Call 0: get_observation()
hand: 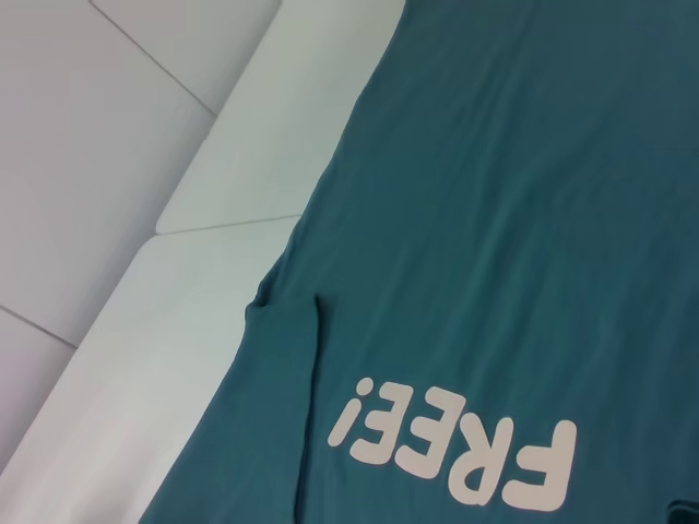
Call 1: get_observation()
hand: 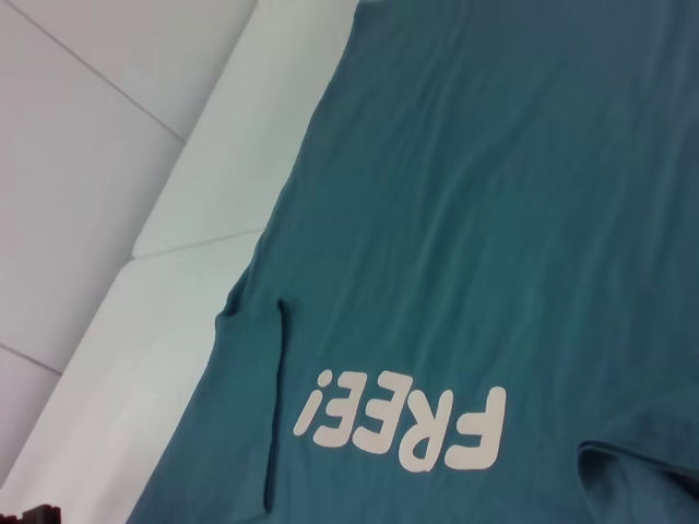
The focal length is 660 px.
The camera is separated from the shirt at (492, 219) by 0.447 meters.
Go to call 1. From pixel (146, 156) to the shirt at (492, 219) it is 0.660 meters.
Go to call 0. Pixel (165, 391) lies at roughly 0.627 meters from the camera.
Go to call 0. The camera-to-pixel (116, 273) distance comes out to 0.877 meters.
